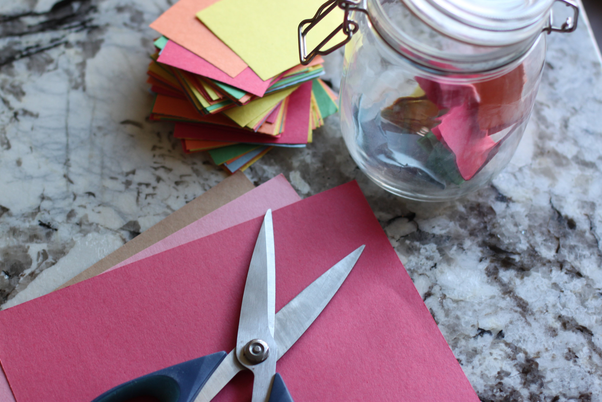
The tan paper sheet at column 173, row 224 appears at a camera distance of 30.4 cm.
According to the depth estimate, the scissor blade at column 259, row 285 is 27.8 cm from the camera.
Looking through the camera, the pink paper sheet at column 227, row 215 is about 30.4 cm away.
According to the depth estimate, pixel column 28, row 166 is 31.1 cm from the camera.
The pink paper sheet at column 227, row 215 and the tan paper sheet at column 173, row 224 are 2.7 cm apart.
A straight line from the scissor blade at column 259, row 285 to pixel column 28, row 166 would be 13.6 cm long.
